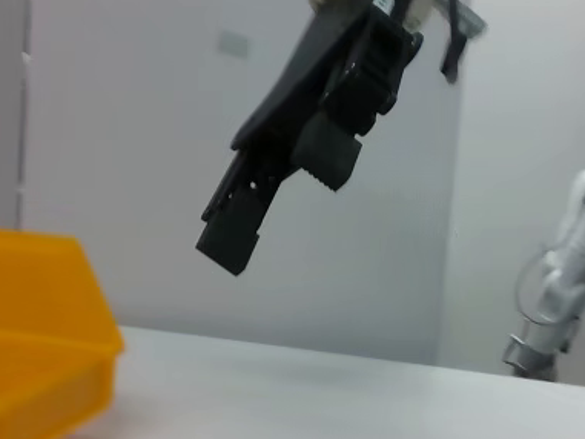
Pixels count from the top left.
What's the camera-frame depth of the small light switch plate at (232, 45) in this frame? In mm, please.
The camera is separated from the small light switch plate at (232, 45) by 834 mm.
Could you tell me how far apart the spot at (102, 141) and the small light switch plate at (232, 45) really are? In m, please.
The straight-line distance between the spot at (102, 141) and the small light switch plate at (232, 45) is 0.153 m.
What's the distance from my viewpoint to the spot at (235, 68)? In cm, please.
Measured from the camera, the spot at (235, 68) is 83.5 cm away.
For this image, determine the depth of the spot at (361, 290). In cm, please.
Along the camera's viewing axis, the spot at (361, 290) is 83.1 cm out.
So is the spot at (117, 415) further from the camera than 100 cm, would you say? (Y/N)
N
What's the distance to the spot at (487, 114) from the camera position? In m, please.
Measured from the camera, the spot at (487, 114) is 2.396 m away.
